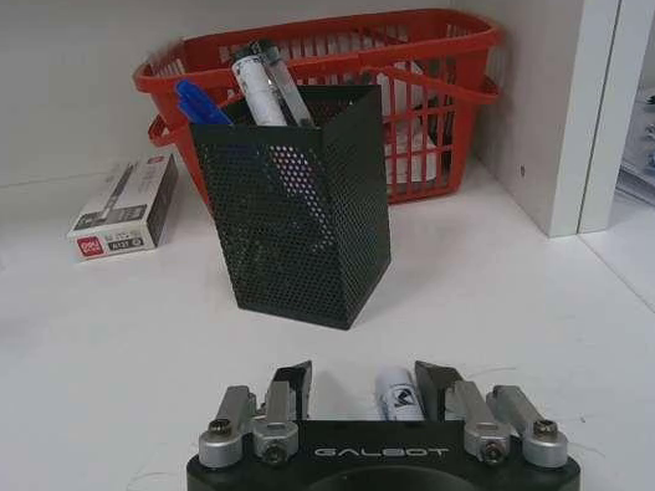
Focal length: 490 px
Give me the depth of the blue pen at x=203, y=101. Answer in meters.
0.226m
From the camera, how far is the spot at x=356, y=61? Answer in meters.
0.296m
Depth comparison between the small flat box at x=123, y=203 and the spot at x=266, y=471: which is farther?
The small flat box at x=123, y=203
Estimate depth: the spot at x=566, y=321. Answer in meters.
0.242m
